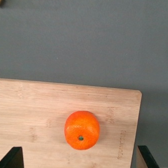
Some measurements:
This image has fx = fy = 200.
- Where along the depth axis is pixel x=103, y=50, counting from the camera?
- 377 mm
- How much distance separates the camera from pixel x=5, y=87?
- 392 mm
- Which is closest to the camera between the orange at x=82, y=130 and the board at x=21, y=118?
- The orange
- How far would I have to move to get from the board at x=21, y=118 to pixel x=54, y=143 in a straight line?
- 85 mm
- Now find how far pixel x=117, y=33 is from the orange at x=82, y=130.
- 192 mm
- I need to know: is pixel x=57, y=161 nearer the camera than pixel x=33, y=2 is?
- No
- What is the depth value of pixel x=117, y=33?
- 369 mm
